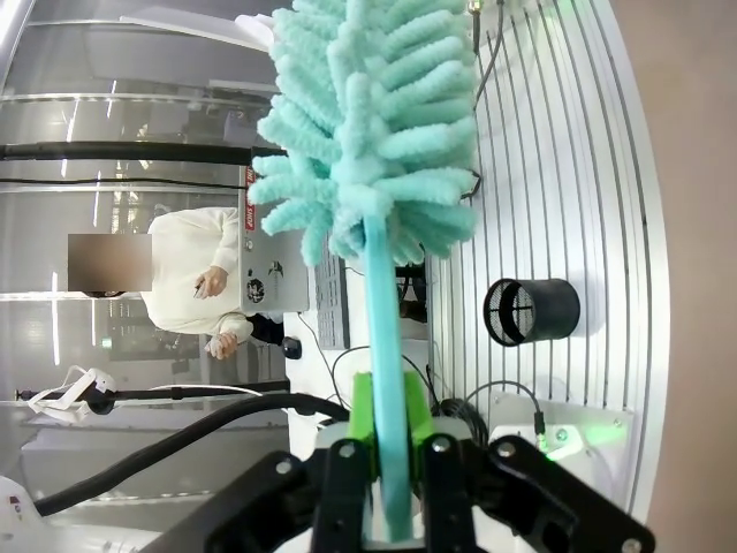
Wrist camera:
**Question:** Please give distance of the point at column 162, row 266 from the point at column 53, row 285.
A. 48.7 in B. 24.8 in C. 95.6 in D. 12.6 in
**Answer:** A.

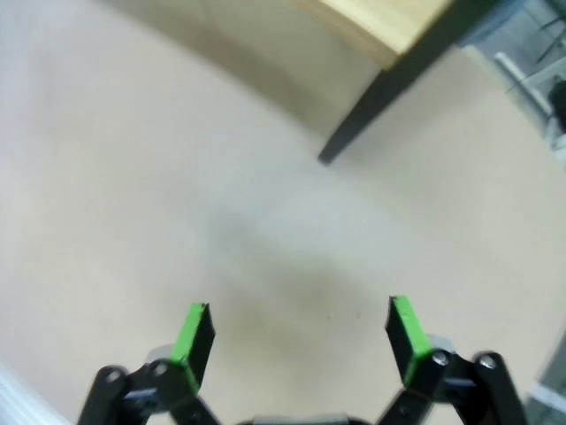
**Question:** Please give distance of the point at column 200, row 257 from the point at column 228, row 206.
A. 3.0 in B. 1.9 in
**Answer:** B.

